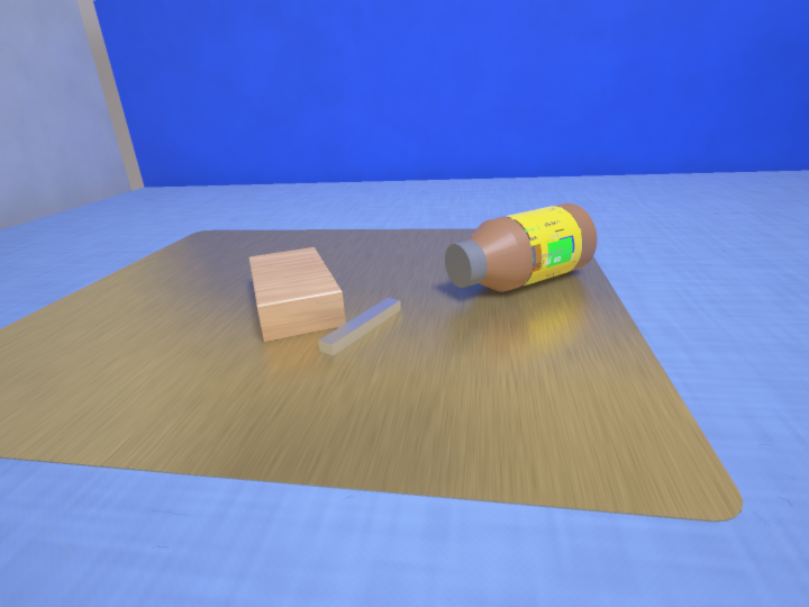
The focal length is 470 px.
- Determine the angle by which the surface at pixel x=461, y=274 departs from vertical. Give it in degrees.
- 0 deg
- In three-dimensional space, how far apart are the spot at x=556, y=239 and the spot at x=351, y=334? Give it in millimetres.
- 155mm
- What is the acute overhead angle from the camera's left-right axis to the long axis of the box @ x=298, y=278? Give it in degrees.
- 70 deg
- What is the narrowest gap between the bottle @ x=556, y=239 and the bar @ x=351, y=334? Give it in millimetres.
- 40mm
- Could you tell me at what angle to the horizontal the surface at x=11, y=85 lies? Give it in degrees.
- 90 deg
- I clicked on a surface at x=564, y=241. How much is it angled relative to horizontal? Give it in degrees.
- 70 deg
